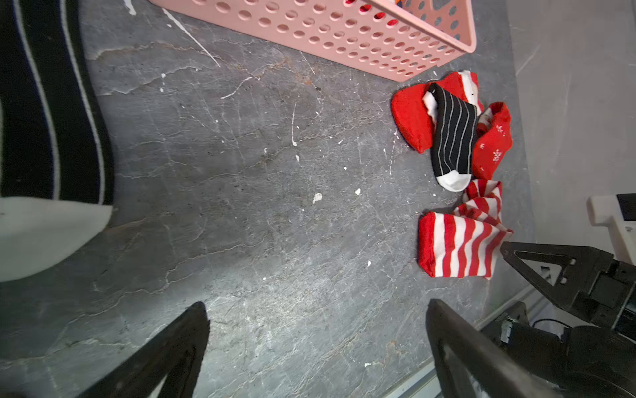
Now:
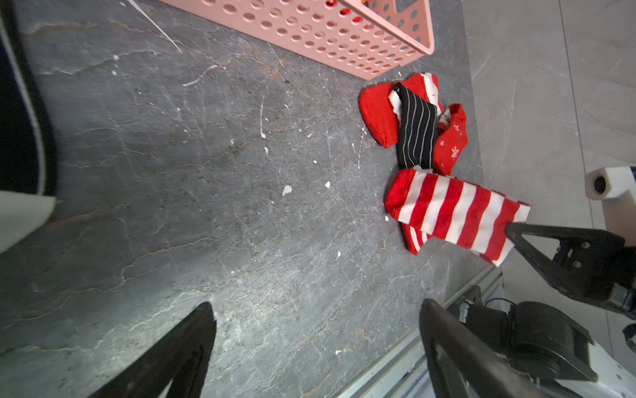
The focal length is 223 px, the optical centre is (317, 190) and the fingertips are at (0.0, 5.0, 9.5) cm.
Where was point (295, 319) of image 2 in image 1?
[324, 328]
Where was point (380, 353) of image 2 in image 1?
[411, 369]
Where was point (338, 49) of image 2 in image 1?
[370, 53]
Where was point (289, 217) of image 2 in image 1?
[318, 225]
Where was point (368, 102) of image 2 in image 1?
[401, 105]
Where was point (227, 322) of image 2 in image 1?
[259, 327]
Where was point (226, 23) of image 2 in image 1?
[261, 35]
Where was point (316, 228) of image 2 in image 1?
[346, 236]
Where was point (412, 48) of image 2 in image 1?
[450, 47]
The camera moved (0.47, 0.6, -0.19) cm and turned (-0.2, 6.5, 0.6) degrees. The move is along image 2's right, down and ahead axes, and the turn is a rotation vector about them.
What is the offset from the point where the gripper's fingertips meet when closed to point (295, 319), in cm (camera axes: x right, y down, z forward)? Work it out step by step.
In image 1: (324, 328)
Lens distortion: small
Corrected for the turn = (324, 328) rotated by (0.2, -6.5, -0.6) degrees = (300, 327)
Shift in y = 327 - 319 = 8 px, too small to triangulate
Depth by eye ≈ 20.0 cm
Right of the camera ≈ -2.0 cm
Down from the camera ≈ 10.9 cm
From the fingertips = (right, down, depth) - fingertips = (-2.0, 10.9, 20.0) - (0.0, 5.0, 9.5) = (-2.0, 5.9, 10.5) cm
Is that point where the fingertips would close? no
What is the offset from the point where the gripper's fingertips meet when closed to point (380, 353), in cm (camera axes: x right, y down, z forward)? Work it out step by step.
In image 1: (411, 369)
Lens distortion: small
Corrected for the turn = (411, 369) rotated by (0.2, -6.5, -0.6) degrees = (384, 360)
Shift in y = 360 - 353 = 7 px, too small to triangulate
Depth by eye ≈ 26.8 cm
Right of the camera ≈ 7.6 cm
Down from the camera ≈ 18.4 cm
From the fingertips = (right, down, depth) - fingertips = (7.6, 18.4, 26.8) - (0.0, 5.0, 9.5) = (7.6, 13.4, 17.3) cm
Is that point where the fingertips would close? no
